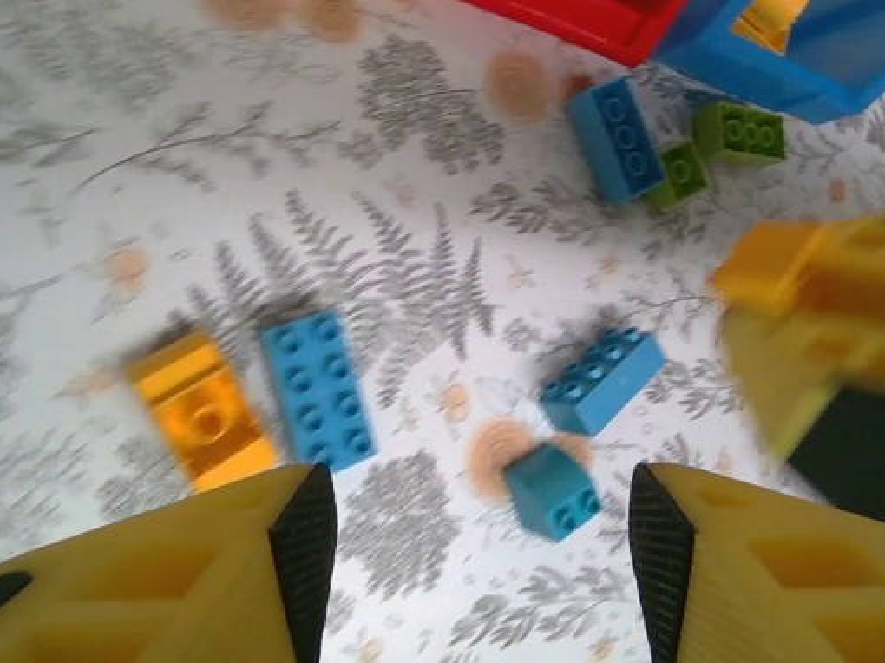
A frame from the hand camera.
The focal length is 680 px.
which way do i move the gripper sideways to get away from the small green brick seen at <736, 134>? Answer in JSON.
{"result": "left"}
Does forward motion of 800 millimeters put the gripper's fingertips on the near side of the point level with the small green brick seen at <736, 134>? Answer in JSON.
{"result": false}
